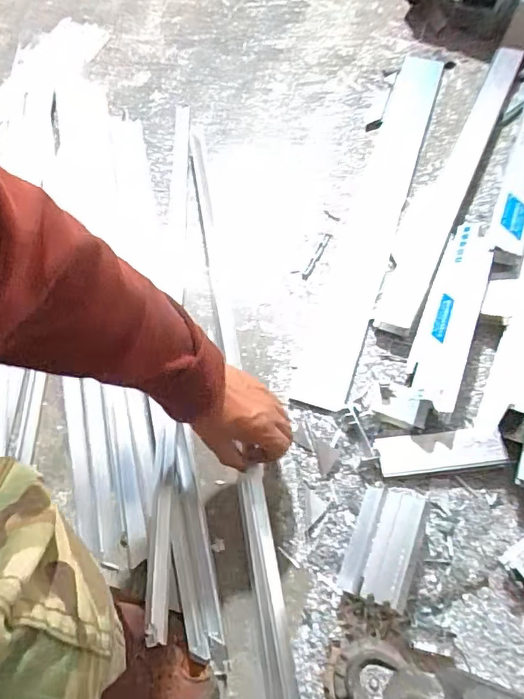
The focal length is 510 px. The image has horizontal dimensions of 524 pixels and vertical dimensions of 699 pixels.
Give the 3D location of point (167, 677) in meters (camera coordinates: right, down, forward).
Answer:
(-0.088, 0.304, 0.476)

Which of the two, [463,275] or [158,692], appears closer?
[158,692]

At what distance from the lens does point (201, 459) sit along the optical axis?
0.610m

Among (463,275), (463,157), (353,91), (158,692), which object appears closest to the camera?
(158,692)

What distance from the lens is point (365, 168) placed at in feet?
2.559

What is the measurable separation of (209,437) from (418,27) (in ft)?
2.631

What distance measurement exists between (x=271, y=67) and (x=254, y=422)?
71.3cm

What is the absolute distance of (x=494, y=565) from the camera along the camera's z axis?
0.529m

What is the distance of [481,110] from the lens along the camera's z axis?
0.804 meters

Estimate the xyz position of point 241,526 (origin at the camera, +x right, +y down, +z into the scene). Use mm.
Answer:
(-23, 195, 564)

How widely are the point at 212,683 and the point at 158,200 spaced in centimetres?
63.6

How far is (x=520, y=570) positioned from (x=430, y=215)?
465 millimetres

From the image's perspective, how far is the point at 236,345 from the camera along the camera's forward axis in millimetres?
671

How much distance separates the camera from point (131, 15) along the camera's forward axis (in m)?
0.998

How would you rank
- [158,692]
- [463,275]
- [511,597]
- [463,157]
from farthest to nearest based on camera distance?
[463,157], [463,275], [511,597], [158,692]

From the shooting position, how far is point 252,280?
712 millimetres

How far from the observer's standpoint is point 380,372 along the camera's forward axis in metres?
0.638

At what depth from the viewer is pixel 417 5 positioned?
0.890 meters

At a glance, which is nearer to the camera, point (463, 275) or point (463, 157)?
point (463, 275)

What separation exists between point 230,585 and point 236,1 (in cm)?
102.1

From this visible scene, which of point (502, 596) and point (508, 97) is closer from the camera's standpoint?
point (502, 596)

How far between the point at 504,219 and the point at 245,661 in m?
0.594

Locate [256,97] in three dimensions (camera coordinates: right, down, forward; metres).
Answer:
(-0.009, -0.430, 0.875)
